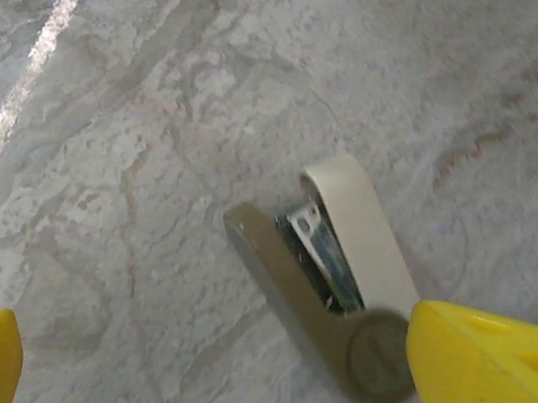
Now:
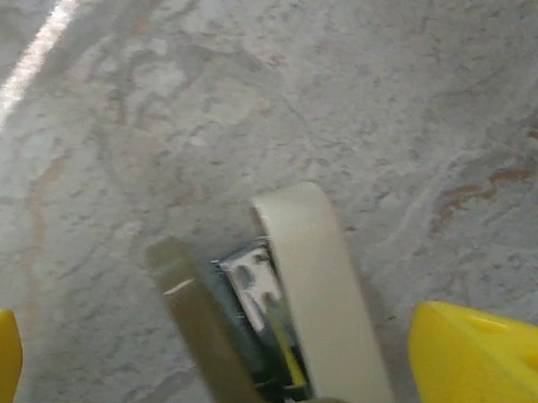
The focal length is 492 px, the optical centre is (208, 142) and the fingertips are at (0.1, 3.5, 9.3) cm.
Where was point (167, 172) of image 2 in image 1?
[228, 155]
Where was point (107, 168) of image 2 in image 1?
[181, 156]
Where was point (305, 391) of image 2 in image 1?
[355, 303]
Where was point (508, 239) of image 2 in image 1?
[493, 187]
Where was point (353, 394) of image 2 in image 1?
[390, 301]
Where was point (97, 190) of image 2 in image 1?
[175, 173]
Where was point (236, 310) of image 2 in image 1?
[299, 253]
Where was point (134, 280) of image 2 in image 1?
[211, 242]
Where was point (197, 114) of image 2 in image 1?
[247, 109]
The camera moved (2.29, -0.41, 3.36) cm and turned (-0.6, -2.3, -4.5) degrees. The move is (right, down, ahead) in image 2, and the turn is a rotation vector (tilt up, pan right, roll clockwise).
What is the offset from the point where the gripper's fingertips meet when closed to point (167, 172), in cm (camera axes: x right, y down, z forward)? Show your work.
Same point in image 1: (228, 155)
Lens distortion: small
Without the rotation = (228, 155) rotated by (0.6, 2.3, 4.5) degrees = (247, 152)
Disparity in x = 247 − 167 = 80 px
Pixels from centre = 247 − 208 = 39 px
Depth = (focal length × move right − pixels from centre × move ahead) ÷ disparity = (492 × 2.29 − 39 × 3.36) ÷ 80 = (1126.68 − 131.04) ÷ 80 = 995.64 ÷ 80 = 12.4 cm
Right of the camera = (x − centre x) × depth ÷ focal length = (167 − 208) × 12.4 ÷ 492 = -1.0 cm
Down from the camera = (y − centre y) × depth ÷ focal length = (172 − 142) × 12.4 ÷ 492 = 0.8 cm
From the fingertips = (right, down, depth) − fingertips = (-1.0, 0.8, 12.4) − (0.1, 3.5, 9.3) = (-1.1, -2.7, 3.1) cm
Is that point where the fingertips would close? no
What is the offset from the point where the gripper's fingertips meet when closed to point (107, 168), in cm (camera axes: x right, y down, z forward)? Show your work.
Same point in image 1: (181, 156)
Lens distortion: small
Without the rotation = (181, 156) rotated by (0.6, 2.3, 4.5) degrees = (200, 149)
Disparity in x = 200 − 107 = 93 px
Pixels from centre = 200 − 208 = -8 px
Depth = (focal length × move right − pixels from centre × move ahead) ÷ disparity = (492 × 2.29 − (-8) × 3.36) ÷ 93 = (1126.68 − (-26.88)) ÷ 93 = 1153.56 ÷ 93 = 12.4 cm
Right of the camera = (x − centre x) × depth ÷ focal length = (107 − 208) × 12.4 ÷ 492 = -2.5 cm
Down from the camera = (y − centre y) × depth ÷ focal length = (168 − 142) × 12.4 ÷ 492 = 0.7 cm
From the fingertips = (right, down, depth) − fingertips = (-2.5, 0.7, 12.4) − (0.1, 3.5, 9.3) = (-2.6, -2.8, 3.1) cm
Is that point where the fingertips would close? no
